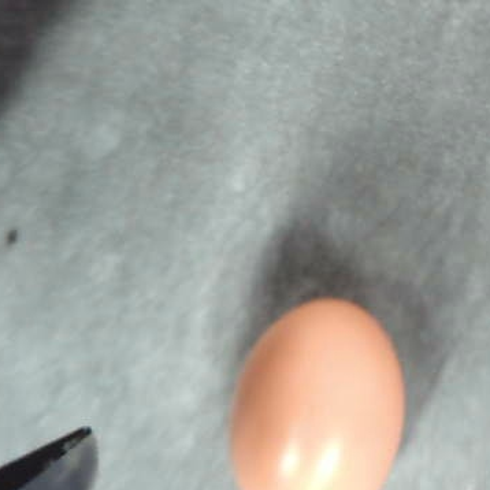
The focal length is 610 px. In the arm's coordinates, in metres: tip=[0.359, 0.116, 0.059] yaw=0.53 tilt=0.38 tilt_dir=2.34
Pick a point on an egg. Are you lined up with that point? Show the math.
Egg: pixel (319, 416)
Going straight down, the gripper lands at: (325, 436)
Offset right in the image ≈ -0.001 m
Offset up in the image ≈ 0.004 m
Image right, in the arm's axes = (cos(yaw), sin(yaw)) = (cos(0.53), sin(0.53)) = (0.863, 0.506)
Image up, in the arm's axes = (-sin(yaw), cos(yaw)) = (-0.506, 0.863)
Move = offset right × image right + offset up × image up = -0.001 × (0.863, 0.506) + 0.004 × (-0.506, 0.863) = (-0.003, 0.003) m
New position = tip + move = (0.359, 0.116) + (-0.003, 0.003) = (0.356, 0.119) m
Distance to move = √((-0.003)² + 0.003²) = 0.004 m
Lined up (within 0.02 m)? 0.004 < 0.02, so yes
